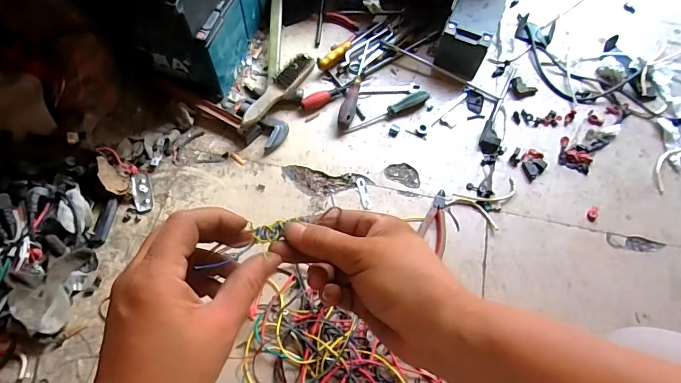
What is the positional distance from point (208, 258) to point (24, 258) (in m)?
0.558

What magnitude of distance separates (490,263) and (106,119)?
29.91 inches

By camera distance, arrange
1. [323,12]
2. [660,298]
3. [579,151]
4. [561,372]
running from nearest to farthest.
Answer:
[561,372], [660,298], [579,151], [323,12]

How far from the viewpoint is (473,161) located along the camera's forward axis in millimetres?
841

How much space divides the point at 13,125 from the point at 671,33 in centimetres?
142.0

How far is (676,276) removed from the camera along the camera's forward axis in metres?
0.751

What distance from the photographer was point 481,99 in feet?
2.907

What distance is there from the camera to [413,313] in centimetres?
23.8

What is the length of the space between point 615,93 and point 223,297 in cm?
97.2

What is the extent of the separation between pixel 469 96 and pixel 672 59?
19.45 inches

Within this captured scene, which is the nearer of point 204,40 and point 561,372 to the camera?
point 561,372

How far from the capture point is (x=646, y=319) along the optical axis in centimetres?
72.2

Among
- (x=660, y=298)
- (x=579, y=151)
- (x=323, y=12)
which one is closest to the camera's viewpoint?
(x=660, y=298)

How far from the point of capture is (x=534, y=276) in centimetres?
74.3

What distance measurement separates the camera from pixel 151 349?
21.5 centimetres

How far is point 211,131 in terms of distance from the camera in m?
0.850

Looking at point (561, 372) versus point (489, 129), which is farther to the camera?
point (489, 129)

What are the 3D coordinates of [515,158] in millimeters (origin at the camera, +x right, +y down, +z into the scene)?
(350, -66, 842)

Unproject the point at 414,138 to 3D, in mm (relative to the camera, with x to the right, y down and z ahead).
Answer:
(151, -109, 856)

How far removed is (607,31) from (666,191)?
1.341ft

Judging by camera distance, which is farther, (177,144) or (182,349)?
(177,144)

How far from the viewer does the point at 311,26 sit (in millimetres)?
979

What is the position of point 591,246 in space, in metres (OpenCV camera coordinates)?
(0.464, 0.101, 0.777)
